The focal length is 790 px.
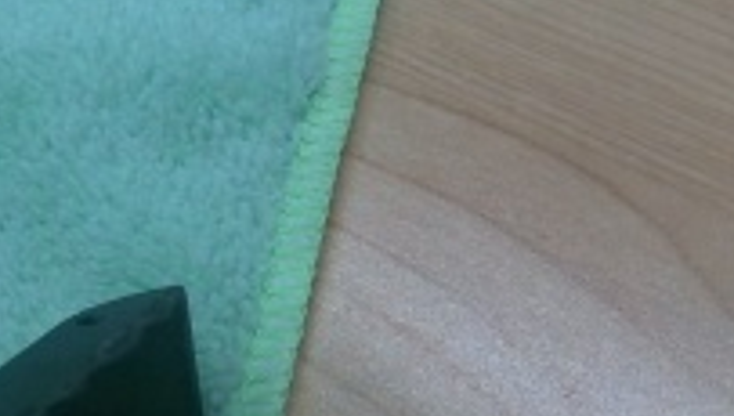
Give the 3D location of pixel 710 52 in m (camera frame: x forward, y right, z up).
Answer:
(0.117, 0.053, 0.025)

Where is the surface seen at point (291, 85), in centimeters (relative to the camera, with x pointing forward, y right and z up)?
(12.6, -1.1, 1.9)

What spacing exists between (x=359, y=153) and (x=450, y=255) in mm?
21

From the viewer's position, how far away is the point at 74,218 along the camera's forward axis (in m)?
0.121

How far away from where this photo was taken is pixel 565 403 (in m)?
0.096

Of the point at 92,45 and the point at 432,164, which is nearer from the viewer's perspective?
the point at 432,164

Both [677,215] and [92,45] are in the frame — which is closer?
[677,215]

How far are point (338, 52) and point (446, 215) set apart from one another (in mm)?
34

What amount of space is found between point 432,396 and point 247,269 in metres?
0.031

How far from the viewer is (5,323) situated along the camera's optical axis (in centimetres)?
11.4

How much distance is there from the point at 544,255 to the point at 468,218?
12 millimetres

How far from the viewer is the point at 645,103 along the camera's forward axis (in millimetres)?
115

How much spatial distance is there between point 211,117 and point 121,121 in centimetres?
1.4

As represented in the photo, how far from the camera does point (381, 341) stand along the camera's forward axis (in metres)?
0.104

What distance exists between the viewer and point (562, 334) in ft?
0.328

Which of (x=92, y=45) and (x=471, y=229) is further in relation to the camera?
(x=92, y=45)

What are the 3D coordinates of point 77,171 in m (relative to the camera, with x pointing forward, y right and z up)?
(0.125, -0.041, 0.005)

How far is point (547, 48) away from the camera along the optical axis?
0.401 ft

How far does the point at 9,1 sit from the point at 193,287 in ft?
0.209

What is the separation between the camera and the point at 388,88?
124 mm

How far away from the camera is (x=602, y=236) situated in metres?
0.106
